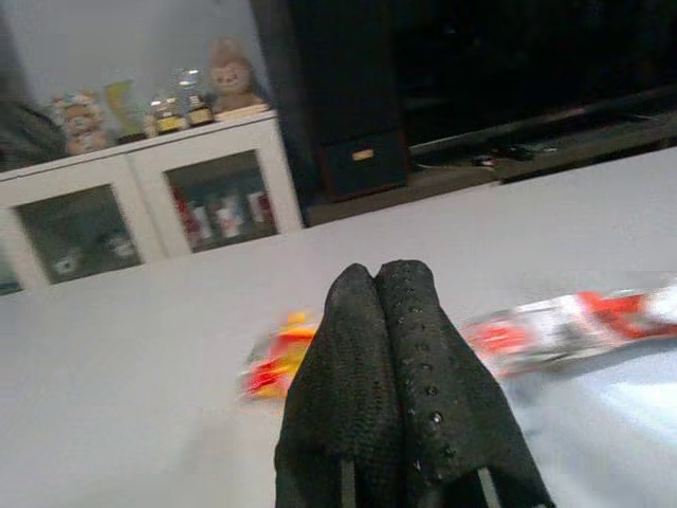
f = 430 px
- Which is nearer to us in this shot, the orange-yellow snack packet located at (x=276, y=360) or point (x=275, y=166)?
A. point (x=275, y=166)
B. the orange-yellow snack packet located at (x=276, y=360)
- B.
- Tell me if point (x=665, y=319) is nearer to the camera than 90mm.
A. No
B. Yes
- A.
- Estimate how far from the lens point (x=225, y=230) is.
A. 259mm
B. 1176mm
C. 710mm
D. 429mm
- B.
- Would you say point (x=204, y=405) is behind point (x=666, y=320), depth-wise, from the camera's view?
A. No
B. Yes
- B.
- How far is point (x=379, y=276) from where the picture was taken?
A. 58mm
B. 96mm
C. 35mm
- B.
